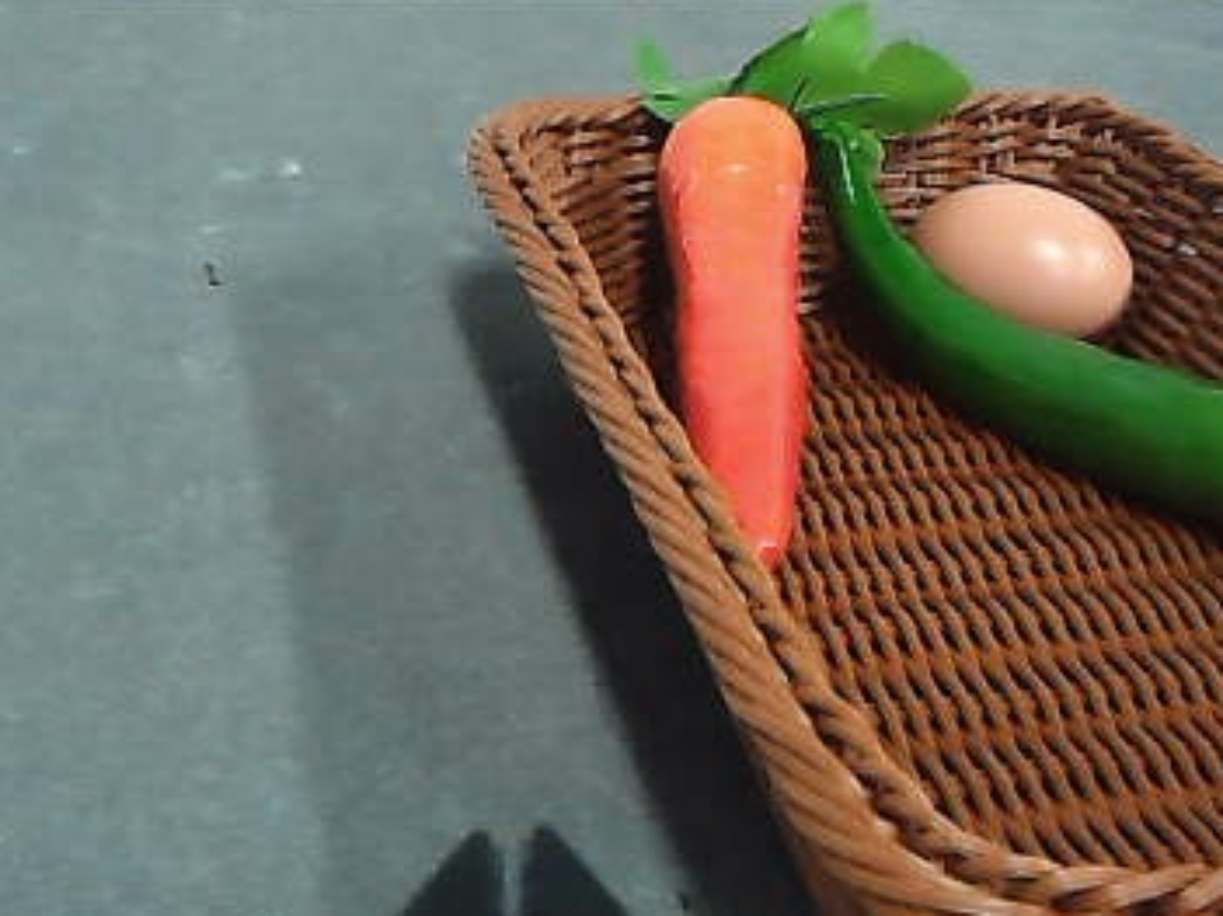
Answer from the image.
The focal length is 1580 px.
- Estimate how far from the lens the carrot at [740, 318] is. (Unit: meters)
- Approx. 0.364 meters
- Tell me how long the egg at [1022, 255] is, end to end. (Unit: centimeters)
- Approx. 5.6 centimeters
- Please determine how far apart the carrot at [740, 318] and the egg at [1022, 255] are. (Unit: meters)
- Approx. 0.094 meters
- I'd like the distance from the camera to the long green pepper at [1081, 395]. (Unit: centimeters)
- Approx. 37.0 centimeters
